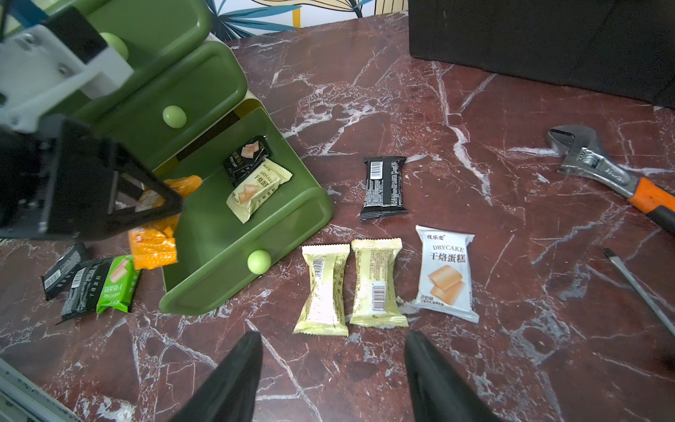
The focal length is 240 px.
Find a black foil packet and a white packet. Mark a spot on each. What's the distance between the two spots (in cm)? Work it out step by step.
Black foil packet: at (383, 203), depth ~ 27.3 cm
White packet: at (444, 293), depth ~ 21.5 cm
Gap in the image plane ~ 8.9 cm
Depth gap = 27.3 - 21.5 = 5.8 cm
Distance = sqrt(gap in the image plane**2 + depth gap**2) = sqrt(8.9**2 + 5.8**2) = 10.6 cm
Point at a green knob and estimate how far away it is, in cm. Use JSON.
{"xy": [174, 116], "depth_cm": 28.0}
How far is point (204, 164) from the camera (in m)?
0.37
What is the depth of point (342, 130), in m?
0.36
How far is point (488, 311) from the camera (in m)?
0.21
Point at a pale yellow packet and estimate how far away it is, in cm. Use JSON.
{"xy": [322, 315], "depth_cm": 22.8}
